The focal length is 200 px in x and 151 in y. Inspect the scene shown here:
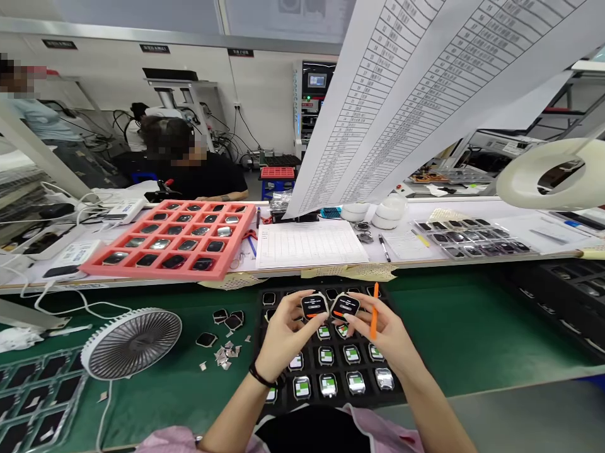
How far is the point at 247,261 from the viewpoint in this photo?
529 millimetres

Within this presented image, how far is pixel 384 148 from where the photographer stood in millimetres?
253

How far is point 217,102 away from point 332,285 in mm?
3113

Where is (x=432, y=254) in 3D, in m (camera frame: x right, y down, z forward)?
(0.378, 0.108, 0.568)

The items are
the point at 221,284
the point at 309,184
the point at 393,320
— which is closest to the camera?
the point at 309,184

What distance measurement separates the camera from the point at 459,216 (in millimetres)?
747

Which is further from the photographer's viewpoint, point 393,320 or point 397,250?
point 397,250

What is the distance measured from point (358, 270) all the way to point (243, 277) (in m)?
0.314

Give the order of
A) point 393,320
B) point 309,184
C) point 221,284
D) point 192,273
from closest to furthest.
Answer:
point 309,184 < point 393,320 < point 192,273 < point 221,284

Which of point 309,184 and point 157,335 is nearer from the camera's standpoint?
point 309,184

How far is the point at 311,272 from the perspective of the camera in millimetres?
537

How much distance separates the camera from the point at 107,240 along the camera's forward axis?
553 millimetres

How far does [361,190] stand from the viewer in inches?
12.74

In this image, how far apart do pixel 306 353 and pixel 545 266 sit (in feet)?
2.991

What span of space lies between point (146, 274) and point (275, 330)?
370mm

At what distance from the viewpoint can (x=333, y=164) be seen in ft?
0.753

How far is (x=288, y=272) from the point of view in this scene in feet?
1.706

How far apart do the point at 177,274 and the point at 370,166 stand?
0.490 metres

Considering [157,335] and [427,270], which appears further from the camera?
[427,270]

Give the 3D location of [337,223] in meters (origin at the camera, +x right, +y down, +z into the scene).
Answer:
(0.120, -0.012, 0.684)

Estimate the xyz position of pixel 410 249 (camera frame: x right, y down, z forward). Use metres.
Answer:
(0.318, 0.091, 0.580)

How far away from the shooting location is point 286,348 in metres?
0.245

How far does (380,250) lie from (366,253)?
46 millimetres
